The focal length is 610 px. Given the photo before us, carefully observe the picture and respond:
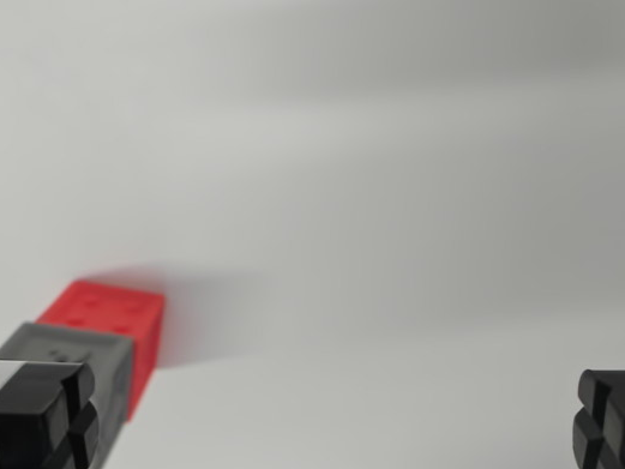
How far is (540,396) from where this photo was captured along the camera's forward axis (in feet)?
1.28

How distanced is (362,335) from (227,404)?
10.0cm

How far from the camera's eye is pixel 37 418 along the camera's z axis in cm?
9.2

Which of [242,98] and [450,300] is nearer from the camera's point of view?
[242,98]

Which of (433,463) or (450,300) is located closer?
(450,300)

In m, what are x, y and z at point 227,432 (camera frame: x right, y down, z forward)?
(-0.055, 0.129, 0.405)

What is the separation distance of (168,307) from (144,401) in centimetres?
6.9

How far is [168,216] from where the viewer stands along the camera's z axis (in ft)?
1.16

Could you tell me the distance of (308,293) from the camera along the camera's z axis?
368mm

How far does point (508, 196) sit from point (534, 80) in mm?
65

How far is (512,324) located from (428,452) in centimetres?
10.7

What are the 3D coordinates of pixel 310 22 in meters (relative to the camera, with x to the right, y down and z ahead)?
(-0.001, -0.110, 0.314)

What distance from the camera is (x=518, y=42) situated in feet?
1.03

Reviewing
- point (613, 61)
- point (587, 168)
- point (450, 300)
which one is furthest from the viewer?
point (450, 300)

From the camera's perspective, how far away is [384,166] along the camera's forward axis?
1.112ft

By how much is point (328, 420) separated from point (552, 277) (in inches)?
6.66

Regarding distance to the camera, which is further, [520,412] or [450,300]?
[520,412]

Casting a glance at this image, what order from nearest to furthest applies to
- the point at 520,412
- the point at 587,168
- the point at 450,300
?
1. the point at 587,168
2. the point at 450,300
3. the point at 520,412

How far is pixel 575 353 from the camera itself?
377 millimetres

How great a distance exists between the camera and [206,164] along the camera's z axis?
342mm

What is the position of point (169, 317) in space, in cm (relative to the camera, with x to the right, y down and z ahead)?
(-8.6, 5.0, 37.6)

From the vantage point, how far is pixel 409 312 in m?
0.37

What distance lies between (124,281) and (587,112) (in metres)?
0.28
